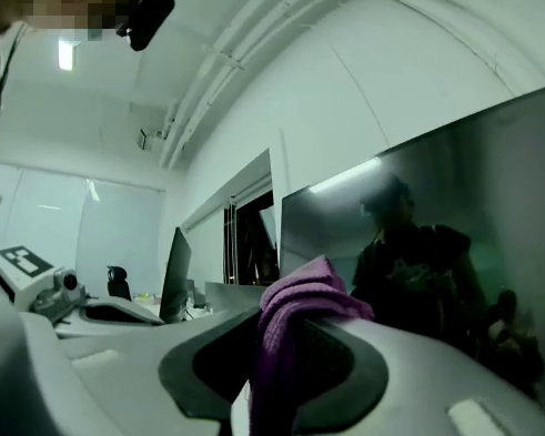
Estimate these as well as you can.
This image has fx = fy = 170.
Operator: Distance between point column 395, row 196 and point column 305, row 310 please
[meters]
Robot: Approx. 0.155 m
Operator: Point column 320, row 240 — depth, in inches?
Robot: Approx. 8.6 in
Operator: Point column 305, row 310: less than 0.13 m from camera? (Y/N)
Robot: Y
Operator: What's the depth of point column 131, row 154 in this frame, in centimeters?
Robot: Approx. 219.9 cm
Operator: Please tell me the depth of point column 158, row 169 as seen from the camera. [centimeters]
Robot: Approx. 246.9 cm
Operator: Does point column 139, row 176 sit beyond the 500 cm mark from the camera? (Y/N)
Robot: N
